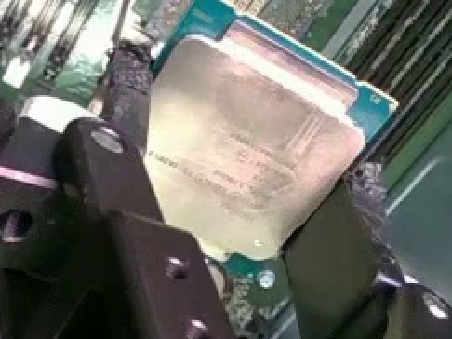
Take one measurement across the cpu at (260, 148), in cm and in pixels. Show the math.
Real size ≈ 4.2 cm
Edges: (151, 83), (328, 189)
Size in the image = √((328 - 151)² + (189 - 83)²) = 206 px
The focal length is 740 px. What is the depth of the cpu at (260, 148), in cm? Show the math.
Distance = focal length · real size / size in the image = 740 · 4.2 / 206 = 15.1 cm
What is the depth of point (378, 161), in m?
0.284
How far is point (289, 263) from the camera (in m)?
0.156
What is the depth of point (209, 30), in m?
0.137
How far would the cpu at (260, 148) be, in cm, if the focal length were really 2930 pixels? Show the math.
Distance = focal length · real size / size in the image = 2930 · 4.2 / 206 = 59.7 cm
